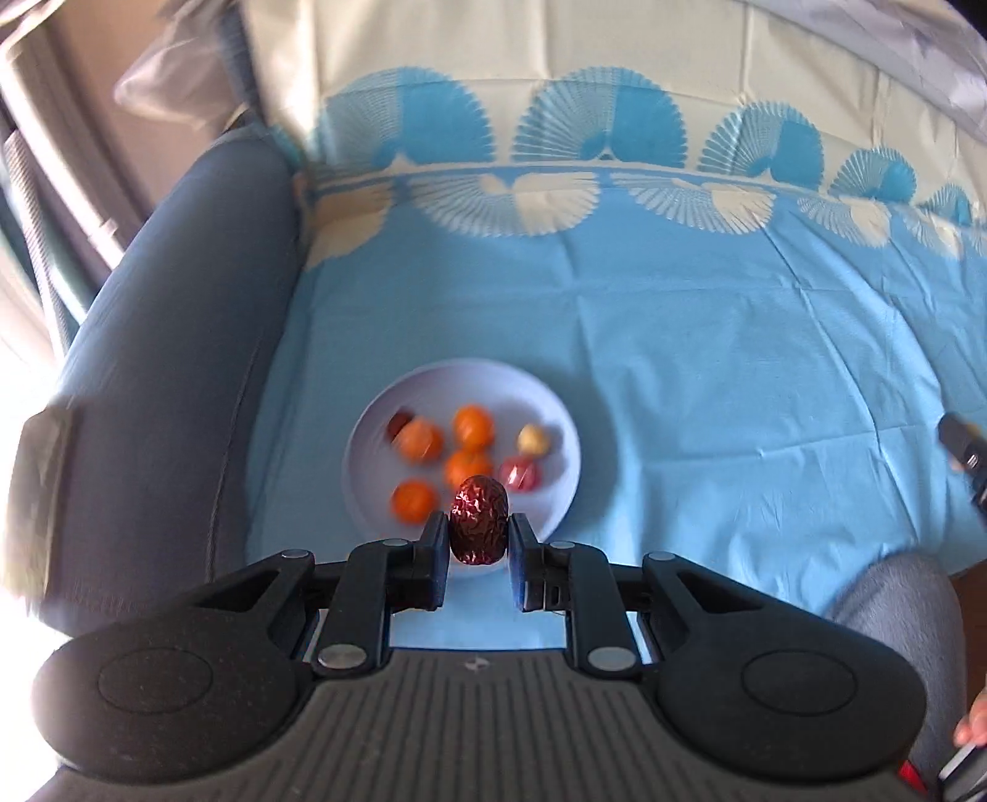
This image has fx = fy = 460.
Question: Suppose the blue cloth at x=709, y=345 gets flicked horizontally so it leaves the picture as soon as possible. Does it go right or left?
Answer: right

Question: Which side border of the image, left or right, has more space between it and the blue cloth at x=709, y=345?
Answer: left

